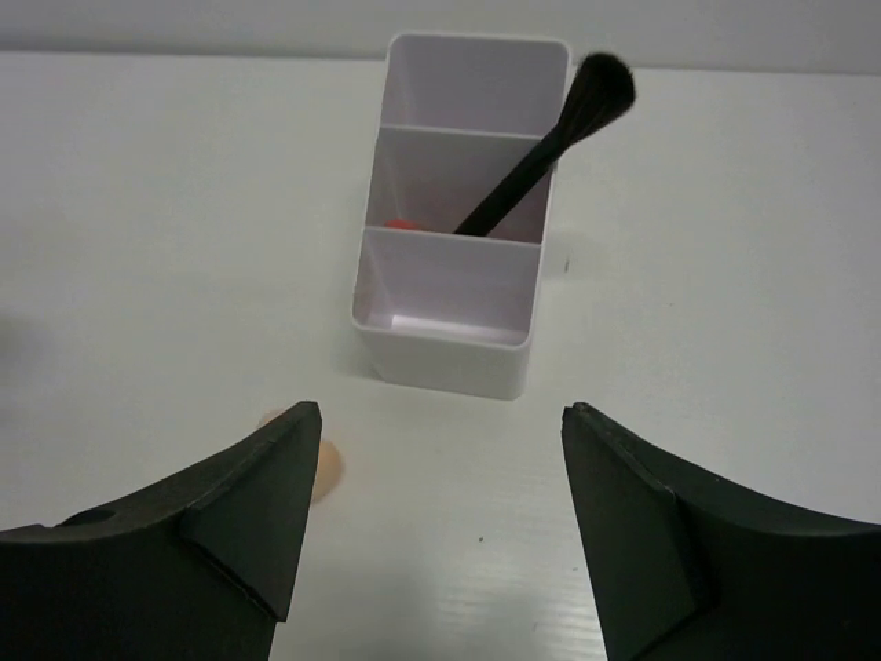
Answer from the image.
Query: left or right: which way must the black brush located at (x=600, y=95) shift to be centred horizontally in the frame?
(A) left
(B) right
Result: (A) left
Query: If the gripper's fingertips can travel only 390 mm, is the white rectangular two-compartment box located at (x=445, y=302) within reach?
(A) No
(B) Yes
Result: (B) Yes
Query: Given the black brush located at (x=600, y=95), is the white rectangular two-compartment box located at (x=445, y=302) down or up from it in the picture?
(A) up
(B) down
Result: (B) down
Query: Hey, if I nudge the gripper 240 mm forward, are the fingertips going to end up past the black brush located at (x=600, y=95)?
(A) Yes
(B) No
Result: (A) Yes
